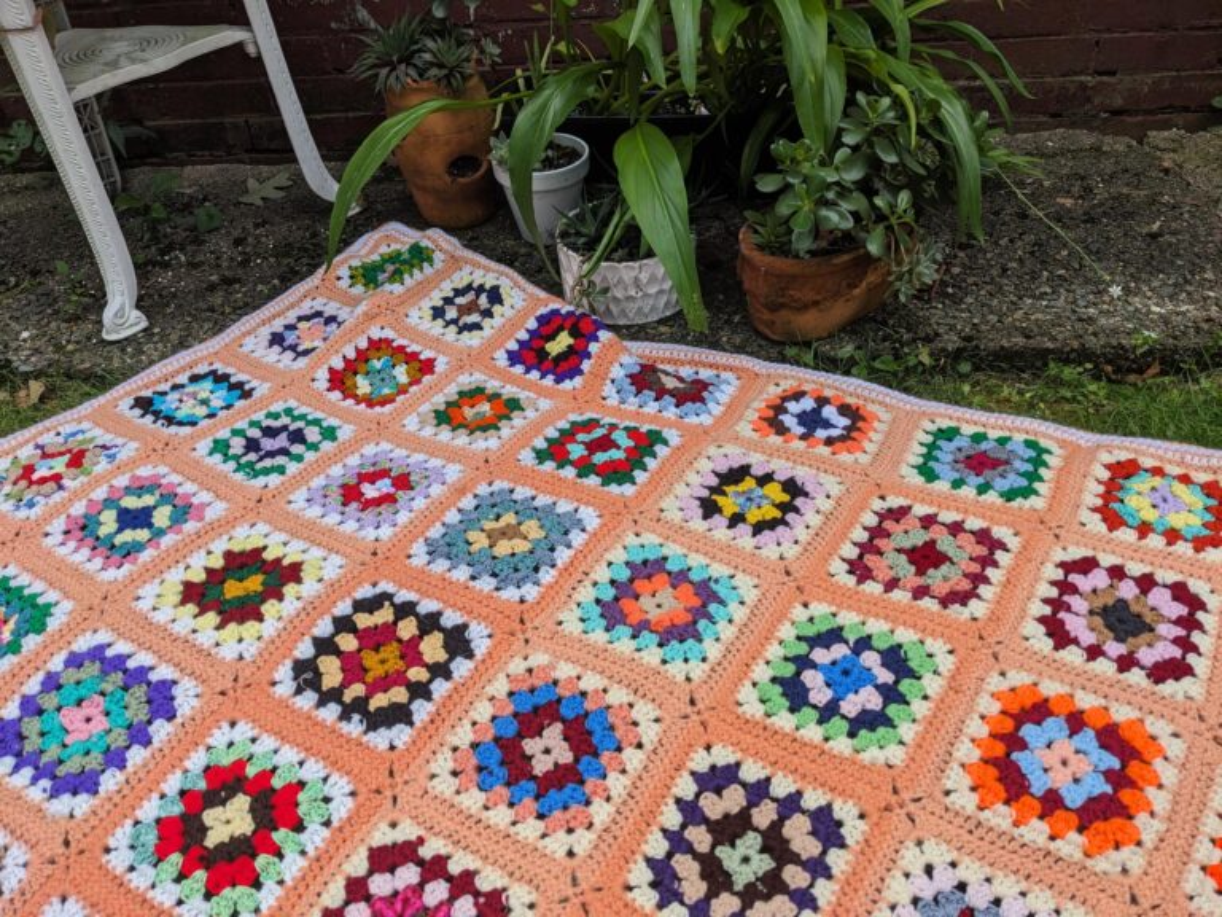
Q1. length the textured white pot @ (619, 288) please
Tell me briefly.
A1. Around 0.14 metres long.

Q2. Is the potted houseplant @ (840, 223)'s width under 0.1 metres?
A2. No

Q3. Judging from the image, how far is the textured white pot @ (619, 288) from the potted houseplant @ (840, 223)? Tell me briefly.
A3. Around 0.27 metres.

